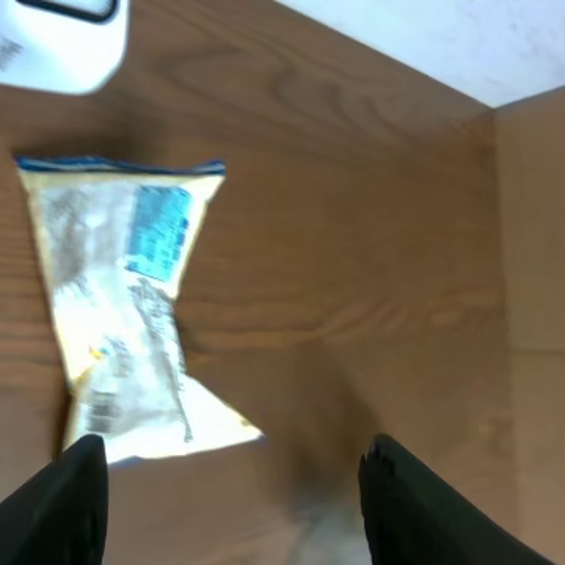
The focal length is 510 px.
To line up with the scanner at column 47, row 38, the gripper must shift left.
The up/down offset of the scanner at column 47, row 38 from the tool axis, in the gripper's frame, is 2.8 inches up.
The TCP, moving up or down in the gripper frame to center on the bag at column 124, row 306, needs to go 3.2 inches down.
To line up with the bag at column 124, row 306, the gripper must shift left.
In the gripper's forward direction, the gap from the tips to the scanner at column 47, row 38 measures 9.9 inches.
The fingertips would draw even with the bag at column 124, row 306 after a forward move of 8.3 inches.
